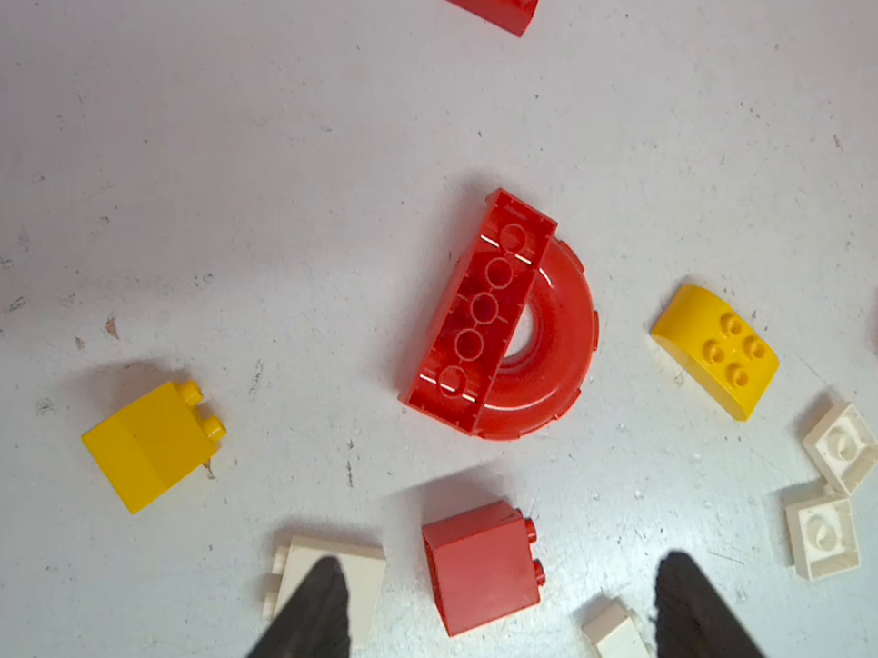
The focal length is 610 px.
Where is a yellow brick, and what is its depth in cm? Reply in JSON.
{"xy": [703, 334], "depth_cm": 29.2}
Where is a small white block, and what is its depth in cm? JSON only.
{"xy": [613, 633], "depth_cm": 26.5}
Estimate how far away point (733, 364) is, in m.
0.292
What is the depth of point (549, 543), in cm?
27.7
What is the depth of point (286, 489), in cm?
25.2
